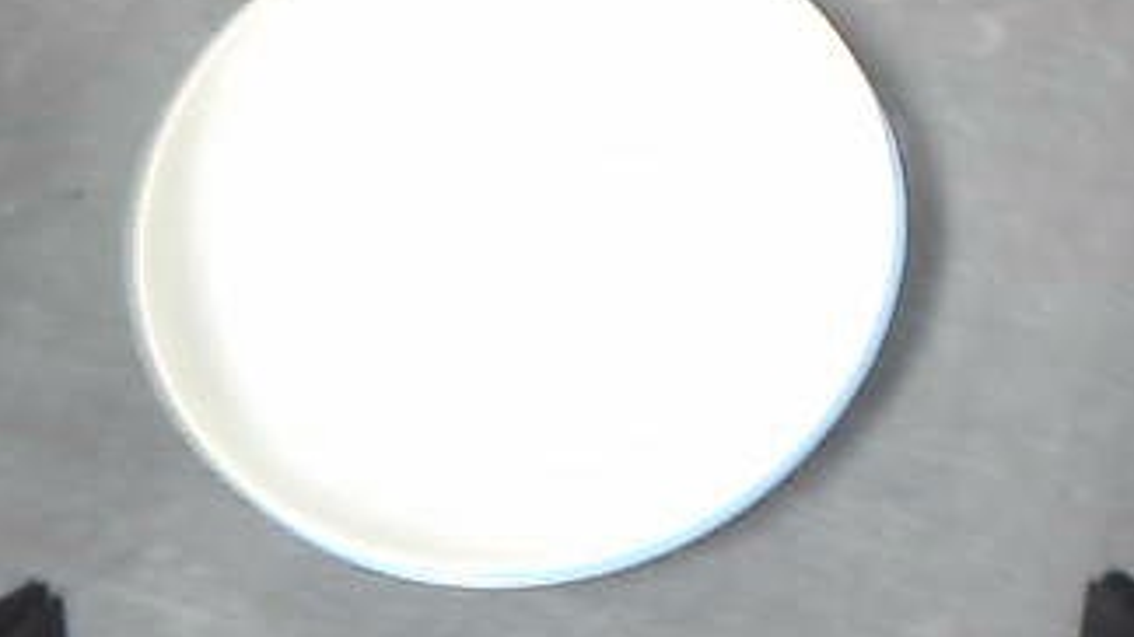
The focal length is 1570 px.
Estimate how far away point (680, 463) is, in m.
0.399
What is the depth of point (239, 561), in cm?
41.6
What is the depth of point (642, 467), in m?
0.402
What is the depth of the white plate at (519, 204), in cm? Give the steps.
True size ~ 20.6 cm
Edges: (171, 411), (857, 69)
Size in pixels = sqrt((857 - 171)**2 + (411 - 69)**2) = 767 px
Distance from the camera = focal length * true size / size in pixels = 1570 * 20.6 / 767 = 42.2 cm
